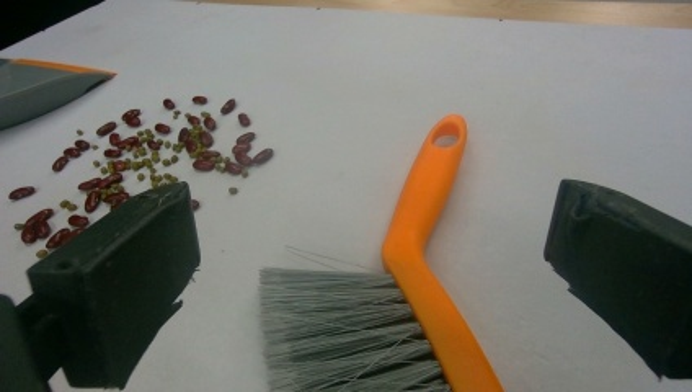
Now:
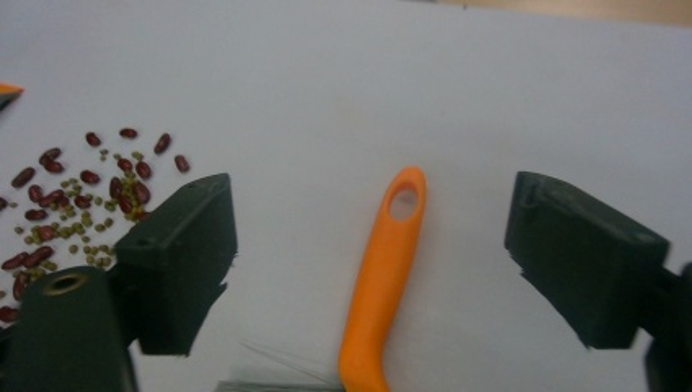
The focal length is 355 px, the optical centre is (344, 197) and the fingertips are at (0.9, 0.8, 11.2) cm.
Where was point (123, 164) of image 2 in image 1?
[192, 120]
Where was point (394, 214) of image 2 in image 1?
[438, 144]
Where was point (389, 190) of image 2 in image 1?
[433, 129]
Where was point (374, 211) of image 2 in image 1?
[419, 143]
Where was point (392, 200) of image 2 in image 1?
[435, 139]
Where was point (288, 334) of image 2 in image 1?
[331, 241]
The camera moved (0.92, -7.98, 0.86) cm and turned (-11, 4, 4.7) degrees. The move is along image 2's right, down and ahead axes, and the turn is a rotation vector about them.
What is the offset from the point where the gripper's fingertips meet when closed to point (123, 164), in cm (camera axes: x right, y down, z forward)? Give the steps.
Match in image 1: (192, 120)
Lens distortion: small
Corrected for the turn = (192, 120) rotated by (11, -4, -4.7) degrees = (142, 56)
Shift in y = 56 - 164 = -108 px
Pixels from centre = 56 - 197 = -141 px
Depth = (focal length × move down - pixels from centre × move ahead) / shift = (355 × (-7.98) - (-141) × 0.86) / (-108) = (-2832.9 - (-121.26)) / (-108) = -2711.64 / (-108) = 25.1 cm
Right of the camera ≈ -15.8 cm
Down from the camera ≈ -2.4 cm
From the fingertips = (right, down, depth) - fingertips = (-15.8, -2.4, 25.1) - (0.9, 0.8, 11.2) = (-16.7, -3.2, 13.9) cm
Would closing now pinch that exact spot? no
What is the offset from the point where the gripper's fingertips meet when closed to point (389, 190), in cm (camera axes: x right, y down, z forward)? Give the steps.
Match in image 1: (433, 129)
Lens distortion: small
Corrected for the turn = (433, 129) rotated by (11, -4, -4.7) degrees = (403, 50)
Shift in y = 50 - 190 = -140 px
Pixels from centre = 50 - 197 = -147 px
Depth = (focal length × move down - pixels from centre × move ahead) / shift = (355 × (-7.98) - (-147) × 0.86) / (-140) = (-2832.9 - (-126.42)) / (-140) = -2706.48 / (-140) = 19.3 cm
Right of the camera = (x - centre x) × depth / focal length = (389 - 344) × 19.3 / 355 = 2.4 cm
Down from the camera = (y - centre y) × depth / focal length = (190 - 197) × 19.3 / 355 = -0.4 cm
From the fingertips = (right, down, depth) - fingertips = (2.4, -0.4, 19.3) - (0.9, 0.8, 11.2) = (1.5, -1.2, 8.1) cm
Would closing now pinch that exact spot? no
